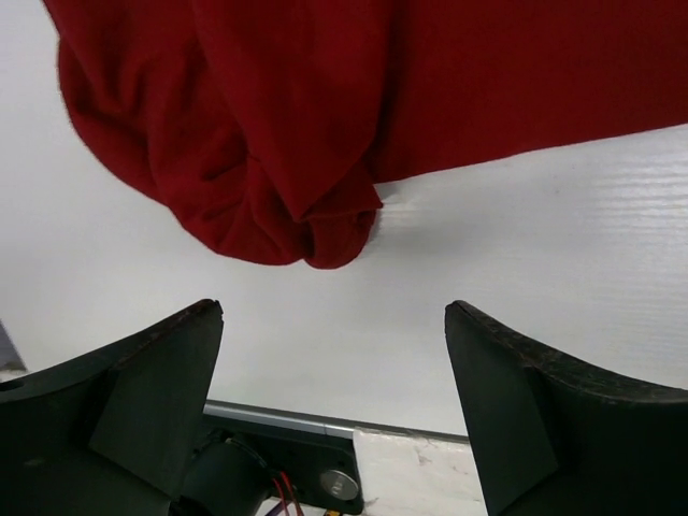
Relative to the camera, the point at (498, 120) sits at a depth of 17.6 cm.
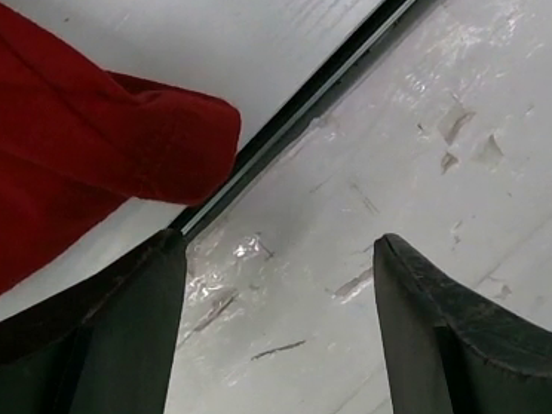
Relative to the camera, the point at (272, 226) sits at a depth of 18.0 cm.
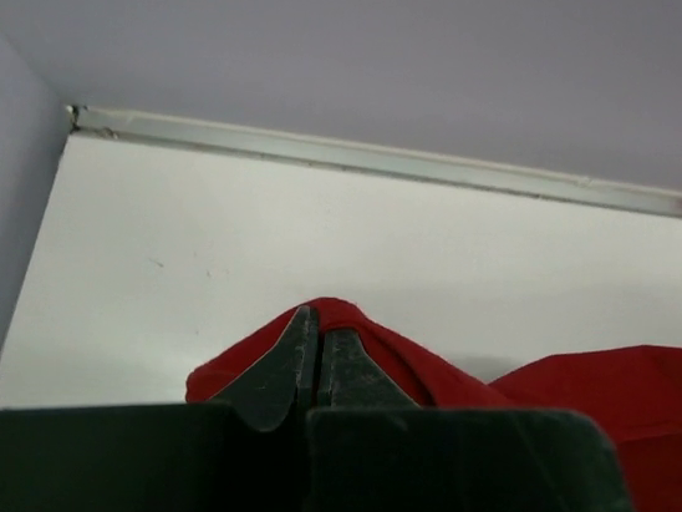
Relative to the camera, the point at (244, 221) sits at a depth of 52.4 cm.
